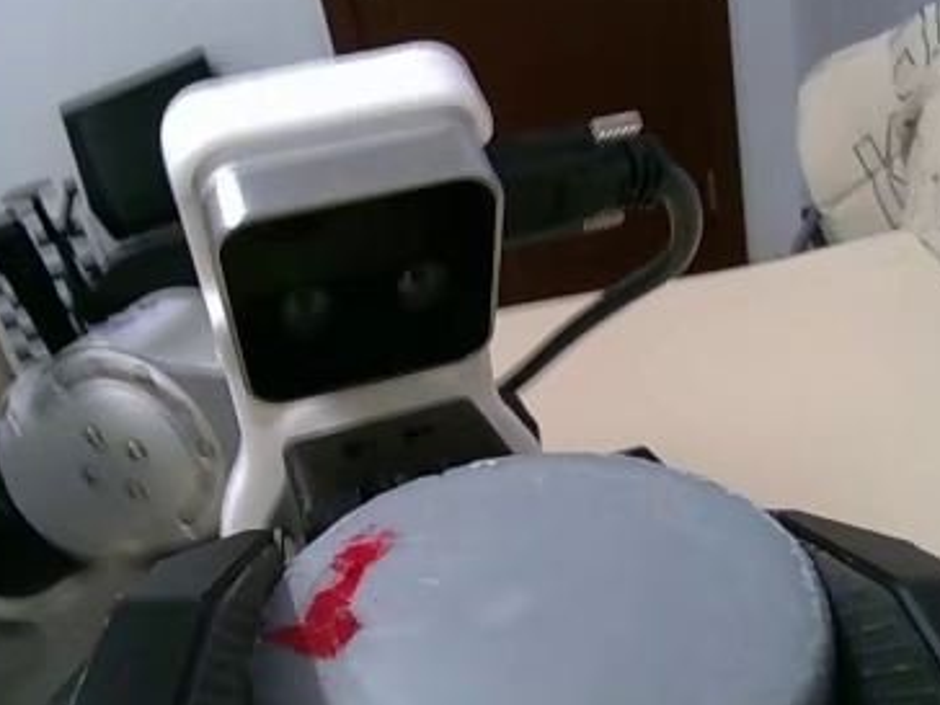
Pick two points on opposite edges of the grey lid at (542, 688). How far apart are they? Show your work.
Actual size ~ 4.5 cm
Edges: (254, 688), (830, 688)
Size in the image = 830 - 254 = 576 px
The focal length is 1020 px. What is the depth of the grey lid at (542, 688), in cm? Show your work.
Depth = focal length * actual size / size in the image = 1020 * 4.5 / 576 = 8.0 cm
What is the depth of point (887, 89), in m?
1.233
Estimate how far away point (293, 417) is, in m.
0.173
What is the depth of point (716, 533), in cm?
9.1
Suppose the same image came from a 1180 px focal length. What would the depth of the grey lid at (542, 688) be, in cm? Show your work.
Depth = focal length * actual size / size in the image = 1180 * 4.5 / 576 = 9.2 cm
